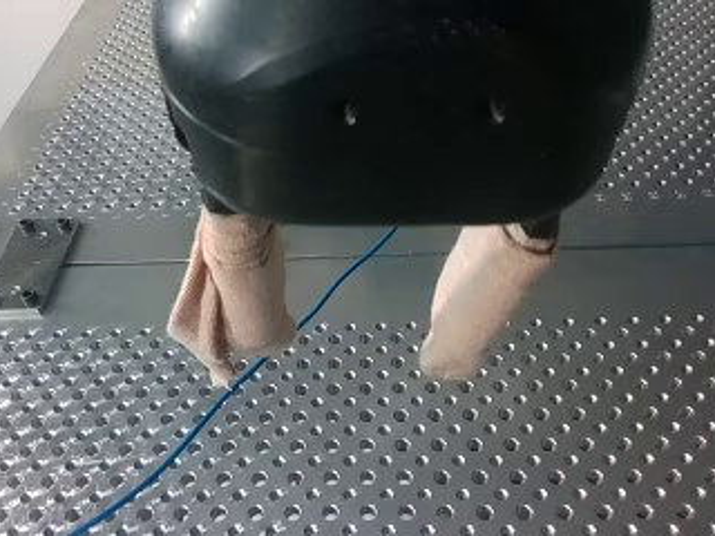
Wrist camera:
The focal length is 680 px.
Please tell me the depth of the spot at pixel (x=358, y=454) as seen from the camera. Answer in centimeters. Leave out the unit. 37.9
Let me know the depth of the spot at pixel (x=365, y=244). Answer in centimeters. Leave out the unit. 50.6
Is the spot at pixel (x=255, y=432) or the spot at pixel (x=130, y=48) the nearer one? spot at pixel (x=255, y=432)
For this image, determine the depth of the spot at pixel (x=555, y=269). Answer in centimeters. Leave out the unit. 47.9
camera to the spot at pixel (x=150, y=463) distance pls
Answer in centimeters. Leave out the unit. 38.1
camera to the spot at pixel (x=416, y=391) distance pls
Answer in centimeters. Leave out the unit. 40.9
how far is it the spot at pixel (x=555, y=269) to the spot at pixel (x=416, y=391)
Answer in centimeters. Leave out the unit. 14.4
